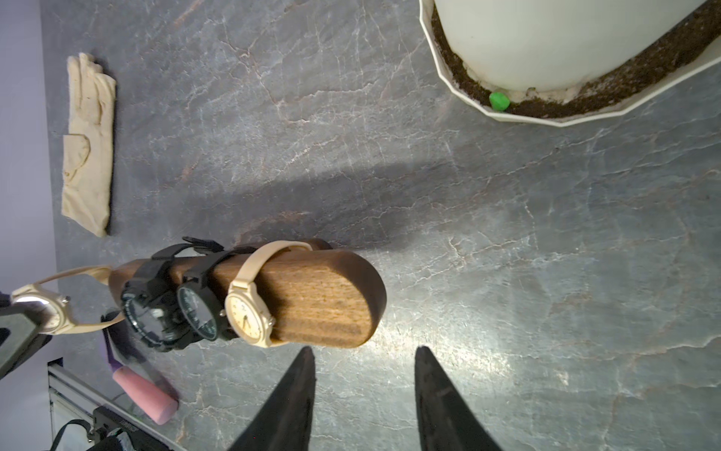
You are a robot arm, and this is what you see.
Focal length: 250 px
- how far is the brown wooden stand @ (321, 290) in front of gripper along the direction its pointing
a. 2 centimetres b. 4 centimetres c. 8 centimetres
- b
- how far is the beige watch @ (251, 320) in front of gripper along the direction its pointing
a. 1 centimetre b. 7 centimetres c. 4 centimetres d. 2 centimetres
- c
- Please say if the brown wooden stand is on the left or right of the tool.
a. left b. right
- a
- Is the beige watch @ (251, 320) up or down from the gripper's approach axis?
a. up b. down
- b
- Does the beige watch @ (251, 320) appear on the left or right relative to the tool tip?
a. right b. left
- b
